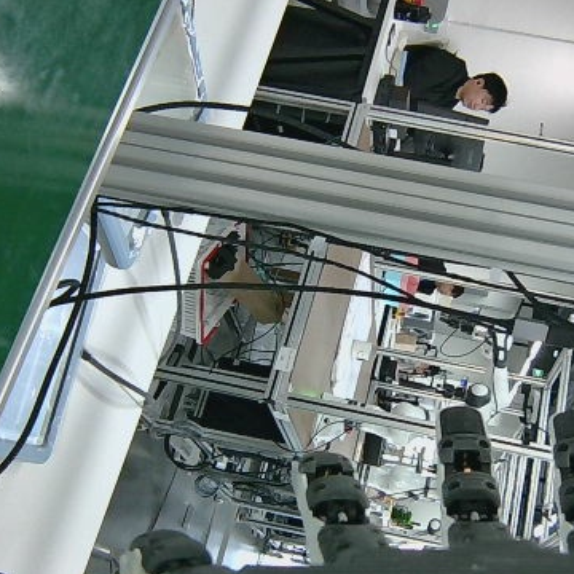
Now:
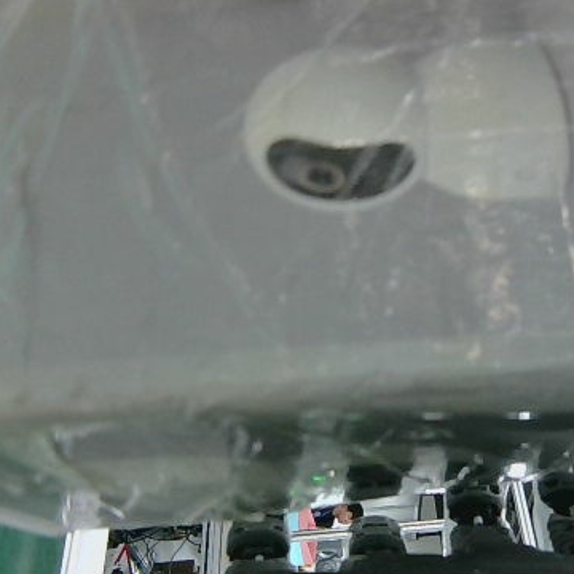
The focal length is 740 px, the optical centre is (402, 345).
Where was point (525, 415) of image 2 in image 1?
out of view
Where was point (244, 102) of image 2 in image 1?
out of view
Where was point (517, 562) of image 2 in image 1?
on the gripper
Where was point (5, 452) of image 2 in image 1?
out of view
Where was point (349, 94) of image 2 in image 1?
out of view
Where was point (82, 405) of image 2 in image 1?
out of view
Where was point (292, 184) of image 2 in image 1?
out of view
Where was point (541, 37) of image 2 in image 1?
out of view
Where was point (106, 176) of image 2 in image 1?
out of view
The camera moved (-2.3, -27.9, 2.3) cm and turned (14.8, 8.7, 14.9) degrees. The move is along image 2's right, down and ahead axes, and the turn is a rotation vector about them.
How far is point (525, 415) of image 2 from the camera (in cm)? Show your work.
In image 1: out of view, so can't triangulate
Estimated depth ≈ 11.3 cm
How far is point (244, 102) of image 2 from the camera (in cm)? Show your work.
In image 1: out of view, so can't triangulate
Estimated depth ≈ 11.9 cm
